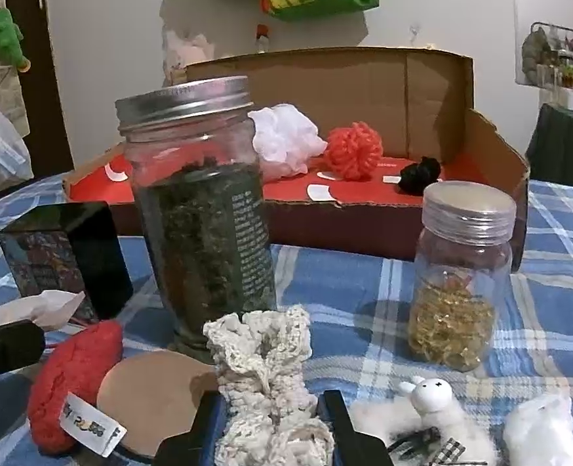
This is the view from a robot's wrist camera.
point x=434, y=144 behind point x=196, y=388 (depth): 30.7 centimeters
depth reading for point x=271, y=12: 107.4 centimeters
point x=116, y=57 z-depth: 140.9 centimeters
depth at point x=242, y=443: 9.3 centimeters
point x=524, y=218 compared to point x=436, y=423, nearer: point x=436, y=423
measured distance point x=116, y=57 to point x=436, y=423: 166.4 centimeters
